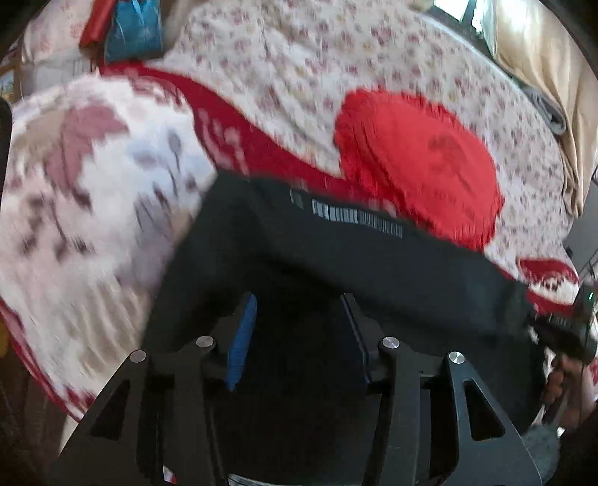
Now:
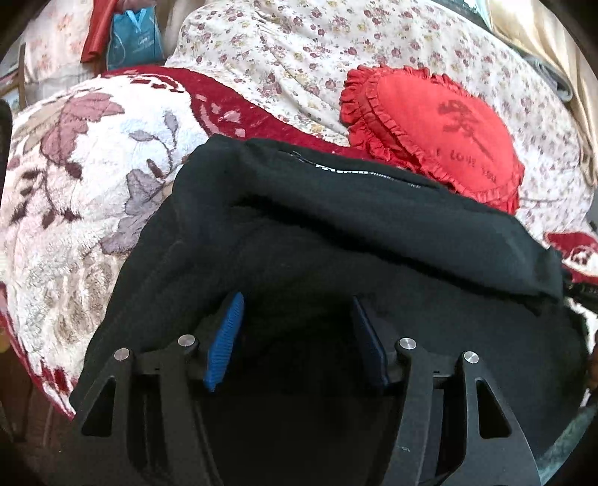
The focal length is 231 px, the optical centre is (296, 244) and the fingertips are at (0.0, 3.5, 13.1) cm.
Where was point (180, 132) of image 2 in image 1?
[183, 156]
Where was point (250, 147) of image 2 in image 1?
[256, 192]
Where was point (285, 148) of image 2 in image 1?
[285, 190]
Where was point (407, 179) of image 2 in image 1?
[393, 225]
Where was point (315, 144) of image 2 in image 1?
[310, 174]
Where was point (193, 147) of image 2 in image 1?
[196, 173]
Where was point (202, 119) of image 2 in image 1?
[204, 140]
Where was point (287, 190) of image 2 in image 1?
[289, 242]
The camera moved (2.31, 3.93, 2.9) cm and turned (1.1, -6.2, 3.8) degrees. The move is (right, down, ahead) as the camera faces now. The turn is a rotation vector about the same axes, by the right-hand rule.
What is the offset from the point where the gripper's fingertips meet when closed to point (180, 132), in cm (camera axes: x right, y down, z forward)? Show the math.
In image 1: (183, 156)
Lens distortion: too large to triangulate
Estimated depth ≈ 22.7 cm
Right of the camera ≈ -13.8 cm
Down from the camera ≈ -13.4 cm
From the fingertips = (right, down, depth) - fingertips = (-13.8, -13.4, 22.7) - (0.0, 3.5, 13.1) = (-13.8, -16.9, 9.6) cm
Is that point where the fingertips would close? no
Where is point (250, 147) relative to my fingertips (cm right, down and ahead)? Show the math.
In image 1: (256, 192)
Lens distortion: too large to triangulate
Estimated depth ≈ 17.7 cm
Right of the camera ≈ -3.8 cm
Down from the camera ≈ -8.0 cm
From the fingertips = (right, down, depth) - fingertips = (-3.8, -8.0, 17.7) - (0.0, 3.5, 13.1) = (-3.8, -11.5, 4.6) cm
Is that point where the fingertips would close? no
